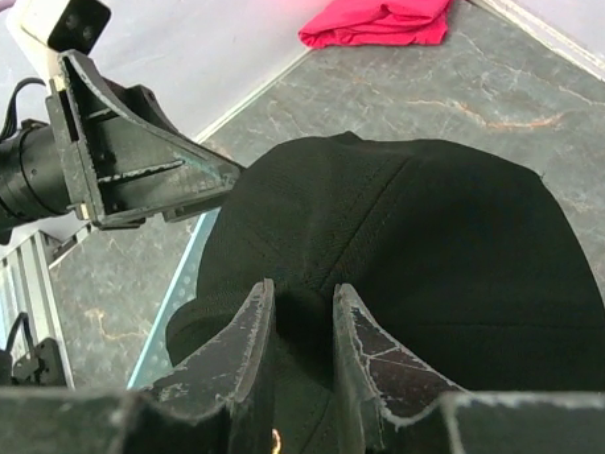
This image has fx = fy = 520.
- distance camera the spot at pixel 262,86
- 77.2 centimetres
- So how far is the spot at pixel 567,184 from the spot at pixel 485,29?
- 24.8 centimetres
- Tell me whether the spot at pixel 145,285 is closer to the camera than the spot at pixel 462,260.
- No
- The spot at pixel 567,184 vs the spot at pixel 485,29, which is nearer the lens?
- The spot at pixel 567,184
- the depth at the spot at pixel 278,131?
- 71.0 centimetres
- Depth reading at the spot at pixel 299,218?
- 17.8 centimetres
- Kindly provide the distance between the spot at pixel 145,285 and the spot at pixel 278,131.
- 27.1 centimetres
